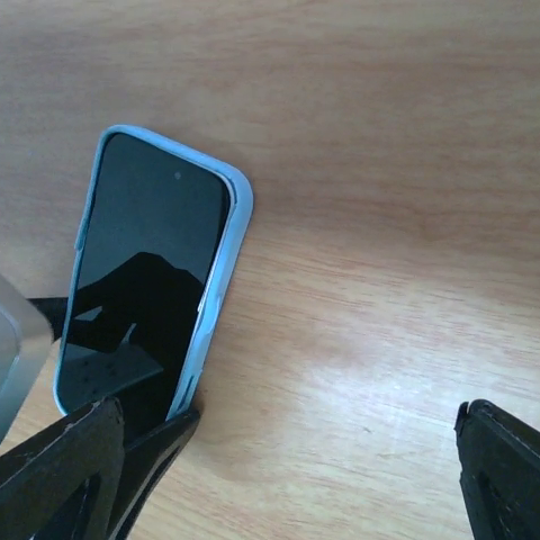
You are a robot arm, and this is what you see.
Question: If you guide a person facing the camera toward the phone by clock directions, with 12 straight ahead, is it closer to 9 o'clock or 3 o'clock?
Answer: 3 o'clock

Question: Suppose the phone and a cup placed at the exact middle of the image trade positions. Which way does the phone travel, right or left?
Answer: right

